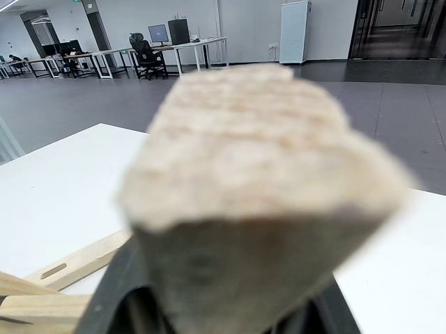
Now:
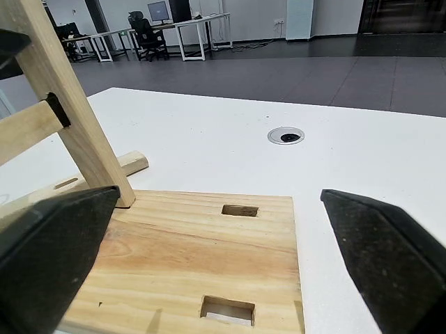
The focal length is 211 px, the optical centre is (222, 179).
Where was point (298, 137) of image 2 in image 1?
hidden
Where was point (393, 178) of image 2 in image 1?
hidden
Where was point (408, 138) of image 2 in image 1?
hidden
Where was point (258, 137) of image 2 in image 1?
hidden
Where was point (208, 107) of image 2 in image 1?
hidden
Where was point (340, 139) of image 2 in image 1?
hidden
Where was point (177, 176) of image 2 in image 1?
hidden
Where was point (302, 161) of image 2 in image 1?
hidden
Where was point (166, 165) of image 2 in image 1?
hidden
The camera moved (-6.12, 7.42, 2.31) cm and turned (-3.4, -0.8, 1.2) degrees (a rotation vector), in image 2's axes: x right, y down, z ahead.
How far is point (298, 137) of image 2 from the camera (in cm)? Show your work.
Same point in image 1: hidden, so can't triangulate
Estimated depth ≈ 33.6 cm
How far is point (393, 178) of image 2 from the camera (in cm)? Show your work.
Same point in image 1: hidden, so can't triangulate
Estimated depth ≈ 24.2 cm
